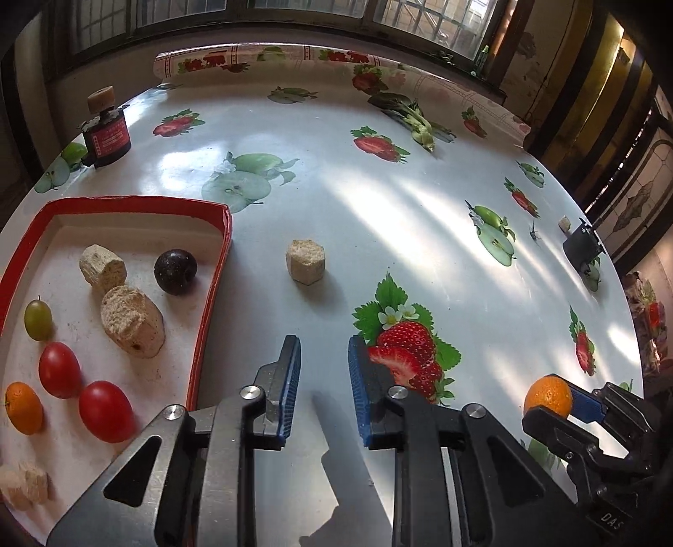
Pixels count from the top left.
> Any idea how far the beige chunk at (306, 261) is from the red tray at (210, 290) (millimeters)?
My estimate is 60 millimeters.
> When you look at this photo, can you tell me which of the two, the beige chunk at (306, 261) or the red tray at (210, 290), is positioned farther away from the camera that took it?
The beige chunk, I'd say.
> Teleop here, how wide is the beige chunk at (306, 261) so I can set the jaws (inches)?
Approximately 1.0 inches.
